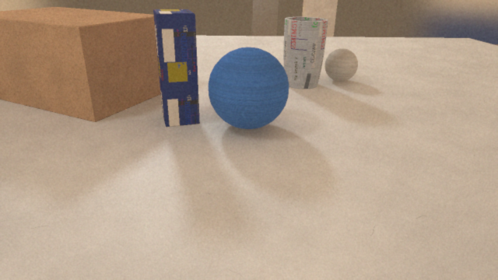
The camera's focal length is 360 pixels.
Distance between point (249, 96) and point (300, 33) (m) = 0.16 m
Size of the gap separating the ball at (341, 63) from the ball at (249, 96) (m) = 0.14 m
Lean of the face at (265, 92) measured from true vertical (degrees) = 13°
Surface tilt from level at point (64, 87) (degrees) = 90°
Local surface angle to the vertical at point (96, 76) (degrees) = 0°
